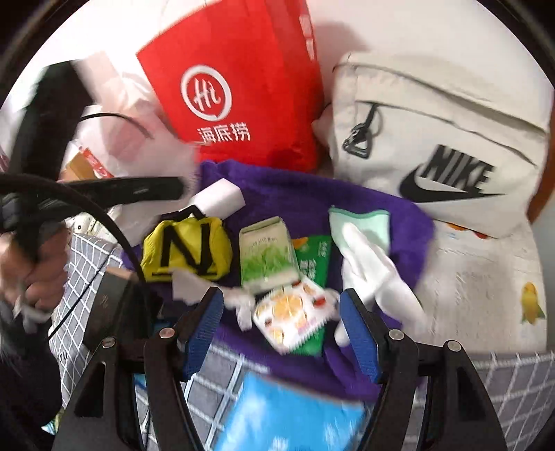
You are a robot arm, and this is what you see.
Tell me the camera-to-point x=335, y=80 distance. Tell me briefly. Relative to the camera, point x=335, y=80 sits at a depth of 7.8 inches.
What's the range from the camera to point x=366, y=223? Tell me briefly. Measured from the camera, point x=366, y=223 is 8.6 inches away.
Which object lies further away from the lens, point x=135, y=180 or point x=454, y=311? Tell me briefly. From the camera's viewpoint, the farther of point x=135, y=180 and point x=454, y=311 is point x=454, y=311.
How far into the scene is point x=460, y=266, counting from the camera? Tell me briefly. The distance from the camera to point x=460, y=266 is 7.2 inches.
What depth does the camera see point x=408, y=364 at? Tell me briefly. Point x=408, y=364 sits 2.1 inches from the camera.
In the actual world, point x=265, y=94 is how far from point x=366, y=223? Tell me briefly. Point x=366, y=223 lies at a distance from point x=265, y=94 of about 7.1 inches.
